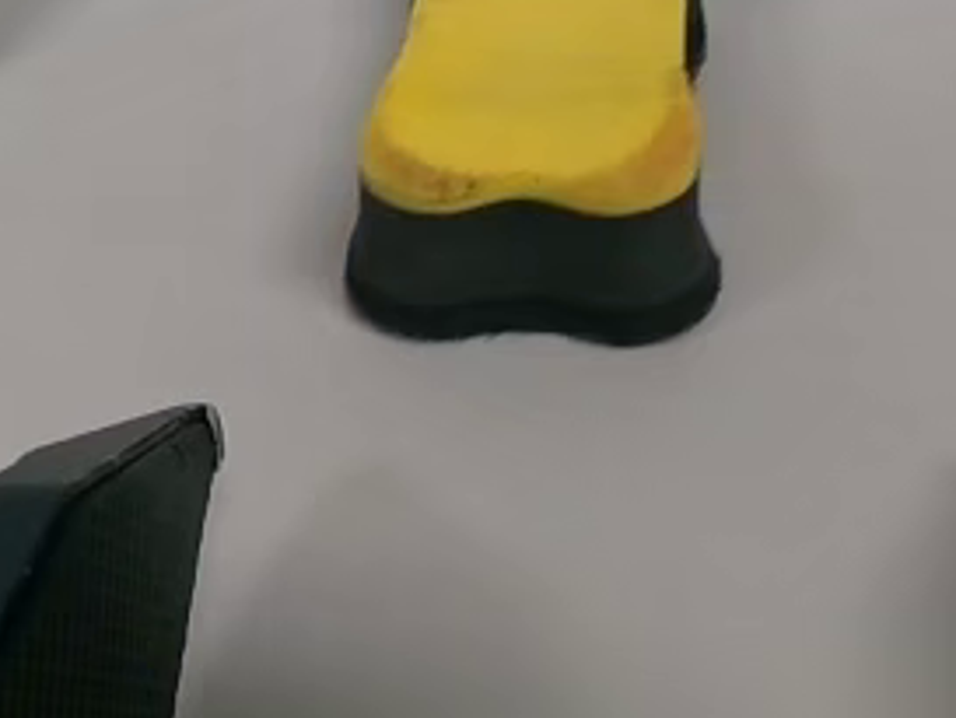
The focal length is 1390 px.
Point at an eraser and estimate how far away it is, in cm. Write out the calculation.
Location: (541, 103)
Opposite edges: (372, 110), (702, 110)
Apparent span = 702 - 372 = 330 px
Actual span ≈ 3.1 cm
Depth = focal length × actual span / apparent span = 1390 × 3.1 / 330 = 13.1 cm
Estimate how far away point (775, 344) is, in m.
0.134
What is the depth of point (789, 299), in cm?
13.8
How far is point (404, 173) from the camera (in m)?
0.126
